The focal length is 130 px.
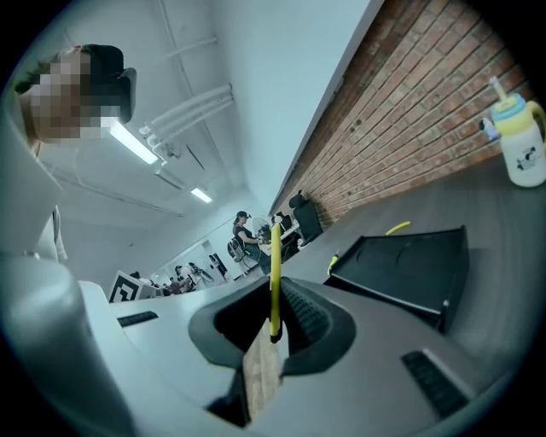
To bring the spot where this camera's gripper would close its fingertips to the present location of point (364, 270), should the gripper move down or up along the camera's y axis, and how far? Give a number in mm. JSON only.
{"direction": "down", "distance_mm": 50}

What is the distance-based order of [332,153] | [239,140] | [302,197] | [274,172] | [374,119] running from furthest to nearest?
[239,140] → [274,172] → [302,197] → [332,153] → [374,119]

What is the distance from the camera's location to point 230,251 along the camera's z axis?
2.280 meters

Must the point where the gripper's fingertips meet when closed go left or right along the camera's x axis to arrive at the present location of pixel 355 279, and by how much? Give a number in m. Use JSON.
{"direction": "right", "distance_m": 0.159}

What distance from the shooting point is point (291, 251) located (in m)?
1.868

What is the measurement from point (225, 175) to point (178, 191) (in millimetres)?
1471

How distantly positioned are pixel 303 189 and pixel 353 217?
1.043 m

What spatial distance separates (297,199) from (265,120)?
99.1cm

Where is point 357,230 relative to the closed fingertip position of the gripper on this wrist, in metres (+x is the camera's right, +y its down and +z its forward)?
(0.386, 0.009, 0.408)

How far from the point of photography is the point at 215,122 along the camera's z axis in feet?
6.132

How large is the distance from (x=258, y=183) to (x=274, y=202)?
61.5 centimetres

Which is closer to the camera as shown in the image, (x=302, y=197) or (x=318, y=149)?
(x=318, y=149)

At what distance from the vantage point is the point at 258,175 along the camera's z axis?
8.457ft

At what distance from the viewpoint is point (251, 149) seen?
6.764 ft

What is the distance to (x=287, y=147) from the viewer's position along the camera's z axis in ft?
3.820

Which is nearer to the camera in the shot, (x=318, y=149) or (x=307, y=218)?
(x=318, y=149)

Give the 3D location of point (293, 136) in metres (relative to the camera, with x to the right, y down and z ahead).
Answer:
(0.169, -0.685, 0.990)

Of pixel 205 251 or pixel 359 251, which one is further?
pixel 205 251

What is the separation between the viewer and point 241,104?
1323mm

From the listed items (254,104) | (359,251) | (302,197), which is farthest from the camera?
(302,197)

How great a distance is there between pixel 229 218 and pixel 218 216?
39.9 centimetres

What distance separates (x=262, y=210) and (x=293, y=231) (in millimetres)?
2752

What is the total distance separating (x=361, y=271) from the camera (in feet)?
0.676

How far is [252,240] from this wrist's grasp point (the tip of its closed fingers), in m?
2.219

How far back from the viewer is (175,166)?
1.891 metres

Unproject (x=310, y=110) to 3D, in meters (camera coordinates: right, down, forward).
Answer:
(0.243, -0.682, 0.674)

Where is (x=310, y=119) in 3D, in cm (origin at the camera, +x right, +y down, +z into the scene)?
(25.3, -65.2, 72.5)
